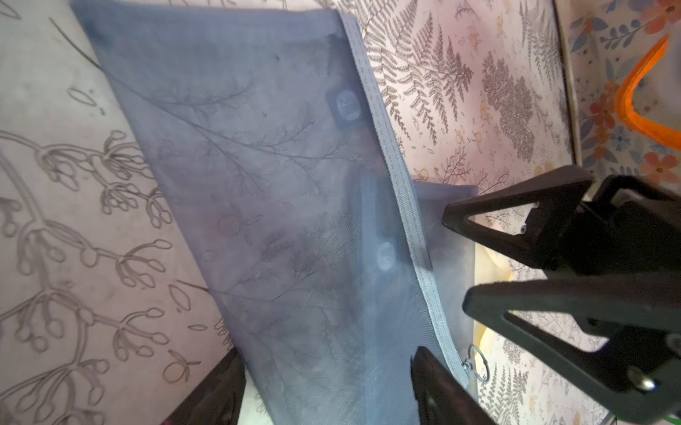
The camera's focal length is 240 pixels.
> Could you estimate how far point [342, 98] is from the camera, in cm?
~12.9 cm
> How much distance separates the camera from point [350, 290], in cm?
~12.8 cm
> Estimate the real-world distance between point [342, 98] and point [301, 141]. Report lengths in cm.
~3.6 cm
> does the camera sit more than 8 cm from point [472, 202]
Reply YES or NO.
YES
